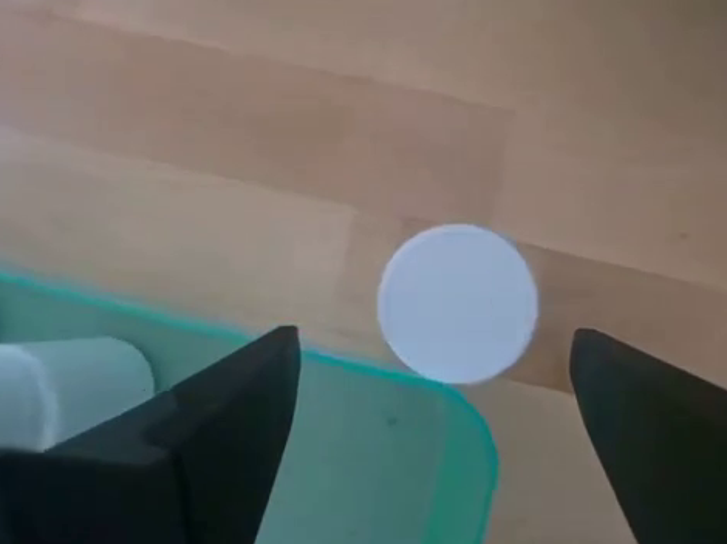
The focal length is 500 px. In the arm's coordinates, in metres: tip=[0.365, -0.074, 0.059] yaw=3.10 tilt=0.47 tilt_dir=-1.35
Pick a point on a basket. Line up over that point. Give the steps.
Basket: at (471, 444)
Spot straight below the gripper: (439, 356)
Gap right in the image ≈ 0.008 m
Gap up in the image ≈ -0.036 m
Image right, in the arm's axes = (cos(yaw), sin(yaw)) = (cos(3.10), sin(3.10)) = (-0.999, 0.042)
Image up, in the arm's axes = (-sin(yaw), cos(yaw)) = (-0.042, -0.999)
Move = gap right · image right + gap up · image up = 0.008 · (-0.999, 0.042) + (-0.036) · (-0.042, -0.999) = (-0.006, 0.036) m
Goal = tip + move = (0.365, -0.074) + (-0.006, 0.036) = (0.359, -0.038) m
Length of the move = √((-0.006)² + 0.036²) = 0.036 m
Lined up already (within 0.02 m)? 0.036 ≥ 0.02, so no
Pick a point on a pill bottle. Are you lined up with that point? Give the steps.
Pill bottle: at (458, 305)
Spot straight below the gripper: (439, 356)
Gap right in the image ≈ 0.005 m
Gap up in the image ≈ 0.011 m
Image right, in the arm's axes = (cos(yaw), sin(yaw)) = (cos(3.10), sin(3.10)) = (-0.999, 0.042)
Image up, in the arm's axes = (-sin(yaw), cos(yaw)) = (-0.042, -0.999)
Move = gap right · image right + gap up · image up = 0.005 · (-0.999, 0.042) + 0.011 · (-0.042, -0.999) = (-0.005, -0.011) m
Goal = tip + move = (0.365, -0.074) + (-0.005, -0.011) = (0.360, -0.085) m
Length of the move = √((-0.005)² + (-0.011)²) = 0.012 m
Lined up (within 0.02 m)? 0.012 < 0.02, so yes
